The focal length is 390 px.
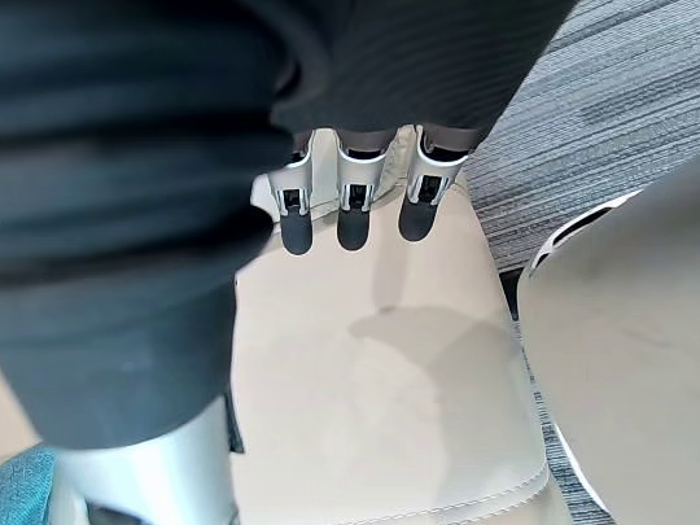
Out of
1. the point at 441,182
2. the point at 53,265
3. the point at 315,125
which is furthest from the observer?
the point at 441,182

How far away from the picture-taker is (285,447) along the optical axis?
239 millimetres

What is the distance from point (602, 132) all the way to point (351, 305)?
533mm

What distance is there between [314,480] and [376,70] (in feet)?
0.758

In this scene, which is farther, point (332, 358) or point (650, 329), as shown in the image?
point (332, 358)

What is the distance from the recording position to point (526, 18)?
0.209ft

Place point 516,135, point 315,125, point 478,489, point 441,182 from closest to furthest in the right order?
point 315,125, point 441,182, point 478,489, point 516,135

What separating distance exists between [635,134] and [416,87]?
2.108 ft

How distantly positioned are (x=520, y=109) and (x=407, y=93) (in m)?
0.633

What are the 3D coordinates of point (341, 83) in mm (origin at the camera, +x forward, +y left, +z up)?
(68, 2, 30)

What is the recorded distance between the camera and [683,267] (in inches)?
5.43

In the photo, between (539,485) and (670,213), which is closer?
(670,213)

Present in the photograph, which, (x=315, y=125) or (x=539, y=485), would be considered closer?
(x=315, y=125)

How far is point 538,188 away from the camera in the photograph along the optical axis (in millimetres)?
604

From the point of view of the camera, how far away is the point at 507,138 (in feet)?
2.055

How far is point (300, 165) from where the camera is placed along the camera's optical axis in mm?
131

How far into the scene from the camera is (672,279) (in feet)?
0.462

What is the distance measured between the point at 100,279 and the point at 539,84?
70.6 cm

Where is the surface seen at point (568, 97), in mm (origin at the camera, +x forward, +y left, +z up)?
(604, -316, 239)

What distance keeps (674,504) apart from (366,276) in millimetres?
167

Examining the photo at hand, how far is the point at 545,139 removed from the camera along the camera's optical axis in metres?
0.609

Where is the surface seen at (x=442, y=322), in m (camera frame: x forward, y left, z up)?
(0.250, -0.058, -0.038)

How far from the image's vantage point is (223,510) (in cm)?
6.8
